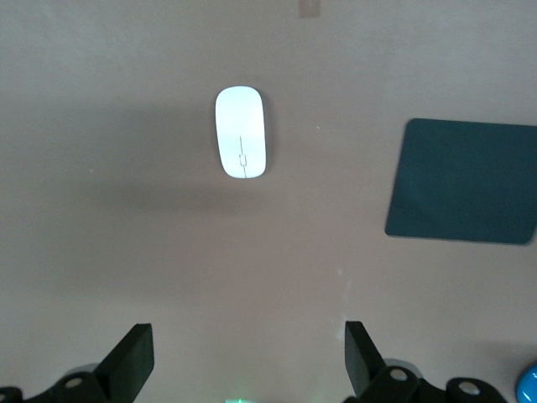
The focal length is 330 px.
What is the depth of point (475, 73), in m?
0.367
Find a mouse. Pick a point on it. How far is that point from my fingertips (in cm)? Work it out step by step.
Where the fingertips would meet: at (250, 328), depth ≈ 16.4 cm
Mouse: at (239, 104), depth ≈ 38.5 cm
Ahead = object depth - fingertip depth = 38.5 - 16.4 = 22.1 cm
Right of the fingertips ≈ -2.7 cm
Down from the fingertips ≈ -18.1 cm
Straight-line distance = √(ahead² + right² + down²) = √(22.1² + (-2.7)² + (-18.1)²) = 28.7 cm
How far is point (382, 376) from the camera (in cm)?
10.4
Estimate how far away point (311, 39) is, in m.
0.360
